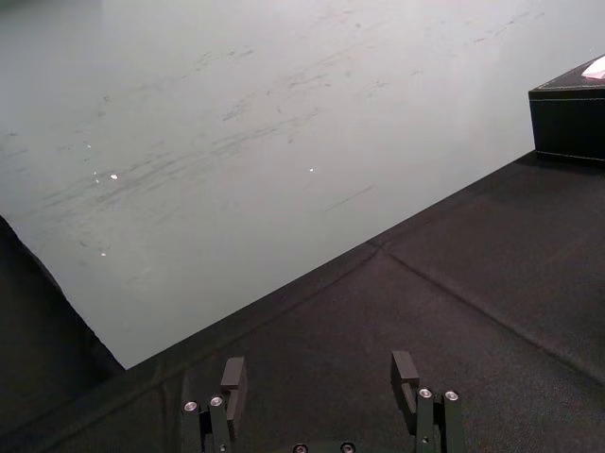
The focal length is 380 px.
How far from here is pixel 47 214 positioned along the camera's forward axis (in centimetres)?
59.2

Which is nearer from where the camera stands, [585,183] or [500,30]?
[585,183]

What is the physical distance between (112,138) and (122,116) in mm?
38

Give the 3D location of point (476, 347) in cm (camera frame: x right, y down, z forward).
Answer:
(14.6, 10.4, 31.9)

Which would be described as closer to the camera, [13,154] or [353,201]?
[13,154]

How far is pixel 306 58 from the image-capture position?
637 mm

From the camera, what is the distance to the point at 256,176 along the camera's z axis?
668mm

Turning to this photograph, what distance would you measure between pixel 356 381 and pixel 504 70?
718 millimetres

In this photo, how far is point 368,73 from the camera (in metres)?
0.675

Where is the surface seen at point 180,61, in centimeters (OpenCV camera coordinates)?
(-19.7, -26.0, 58.6)

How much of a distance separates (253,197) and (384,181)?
263 millimetres

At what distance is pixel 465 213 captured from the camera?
527 millimetres

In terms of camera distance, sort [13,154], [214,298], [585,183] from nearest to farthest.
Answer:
[585,183], [13,154], [214,298]

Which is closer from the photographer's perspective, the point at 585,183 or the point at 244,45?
the point at 585,183

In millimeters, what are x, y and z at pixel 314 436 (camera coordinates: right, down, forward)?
(7, 178, 316)

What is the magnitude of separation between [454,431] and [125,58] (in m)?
0.640

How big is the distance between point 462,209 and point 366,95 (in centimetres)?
28.3

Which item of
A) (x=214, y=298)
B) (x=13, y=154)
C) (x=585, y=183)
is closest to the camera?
(x=585, y=183)

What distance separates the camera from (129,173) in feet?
1.987

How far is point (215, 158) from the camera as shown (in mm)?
637

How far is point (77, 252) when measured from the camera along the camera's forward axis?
0.616m

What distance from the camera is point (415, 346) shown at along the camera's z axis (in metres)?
0.356

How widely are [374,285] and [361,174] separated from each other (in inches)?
12.18
